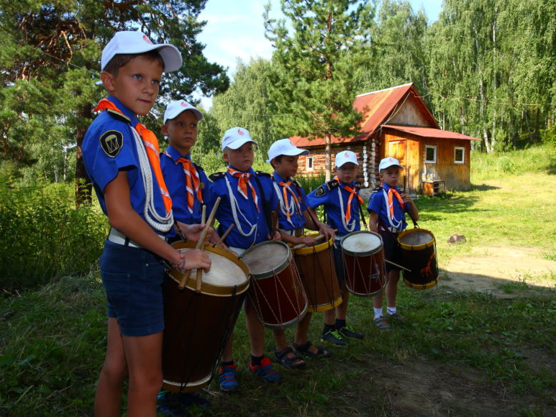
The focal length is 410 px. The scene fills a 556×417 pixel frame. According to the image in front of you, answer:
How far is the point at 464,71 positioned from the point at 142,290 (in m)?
31.8

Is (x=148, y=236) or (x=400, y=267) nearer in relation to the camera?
(x=148, y=236)

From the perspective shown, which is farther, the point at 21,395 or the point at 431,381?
the point at 431,381

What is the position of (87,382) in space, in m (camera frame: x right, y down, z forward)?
(-1.39, 1.27, 2.99)

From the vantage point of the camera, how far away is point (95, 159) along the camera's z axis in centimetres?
161

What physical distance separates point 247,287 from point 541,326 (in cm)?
352

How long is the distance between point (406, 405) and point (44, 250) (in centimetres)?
450

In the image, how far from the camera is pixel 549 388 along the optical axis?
2.99 metres

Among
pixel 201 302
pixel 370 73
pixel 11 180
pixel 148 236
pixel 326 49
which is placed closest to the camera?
pixel 148 236

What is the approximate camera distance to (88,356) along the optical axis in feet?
10.8

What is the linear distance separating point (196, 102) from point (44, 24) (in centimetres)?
465

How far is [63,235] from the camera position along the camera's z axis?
17.5ft

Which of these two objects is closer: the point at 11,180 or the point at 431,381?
the point at 431,381

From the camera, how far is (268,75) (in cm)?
1705

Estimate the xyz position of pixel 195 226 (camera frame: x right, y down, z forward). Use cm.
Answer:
(-48, 11, 235)

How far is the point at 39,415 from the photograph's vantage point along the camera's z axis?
252 centimetres

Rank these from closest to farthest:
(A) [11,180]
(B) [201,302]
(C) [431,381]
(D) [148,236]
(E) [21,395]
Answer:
(D) [148,236] < (B) [201,302] < (E) [21,395] < (C) [431,381] < (A) [11,180]

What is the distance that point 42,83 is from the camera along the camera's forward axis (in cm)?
1026

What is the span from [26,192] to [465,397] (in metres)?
5.45

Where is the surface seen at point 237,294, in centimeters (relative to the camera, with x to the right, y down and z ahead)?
(-20, 42, 202)

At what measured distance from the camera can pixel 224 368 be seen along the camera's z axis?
310 cm

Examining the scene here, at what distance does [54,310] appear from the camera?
4107 mm

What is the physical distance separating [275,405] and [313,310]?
82 centimetres
